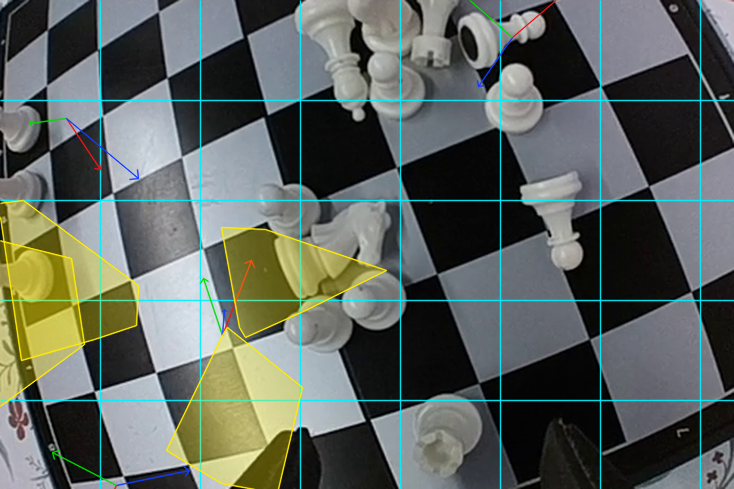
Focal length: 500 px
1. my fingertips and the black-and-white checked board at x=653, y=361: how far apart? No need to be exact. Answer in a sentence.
I'd put it at 0.07 m.
